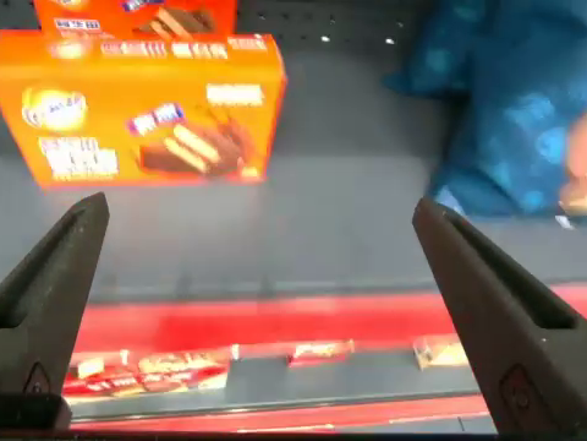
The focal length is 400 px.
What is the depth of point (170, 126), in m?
0.279
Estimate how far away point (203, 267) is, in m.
0.282
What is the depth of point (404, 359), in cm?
70.5
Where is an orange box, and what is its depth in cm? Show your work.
Position in the image: (130, 110)
Opposite edges: (0, 108), (279, 108)
Size in pixels = 279 - 0 = 279 px
Real size ~ 17.9 cm
Depth = focal length * real size / size in pixels = 400 * 17.9 / 279 = 25.7 cm
